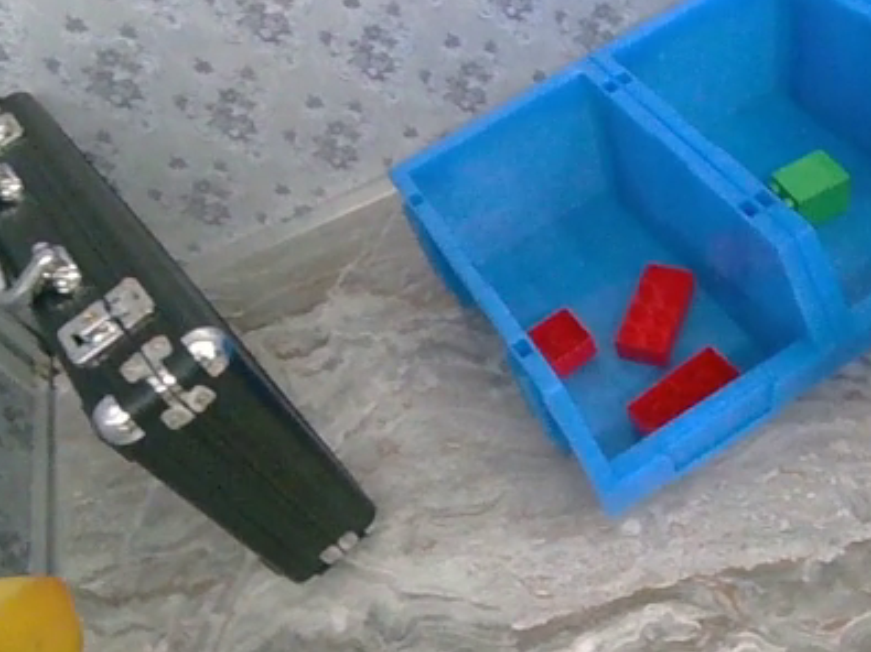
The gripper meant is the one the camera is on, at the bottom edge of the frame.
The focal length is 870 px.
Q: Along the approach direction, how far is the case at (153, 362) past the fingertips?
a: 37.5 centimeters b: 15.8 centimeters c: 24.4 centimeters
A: c
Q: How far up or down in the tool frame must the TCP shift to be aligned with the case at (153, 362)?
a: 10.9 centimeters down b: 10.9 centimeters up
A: a
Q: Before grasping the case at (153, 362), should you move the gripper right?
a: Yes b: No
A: b
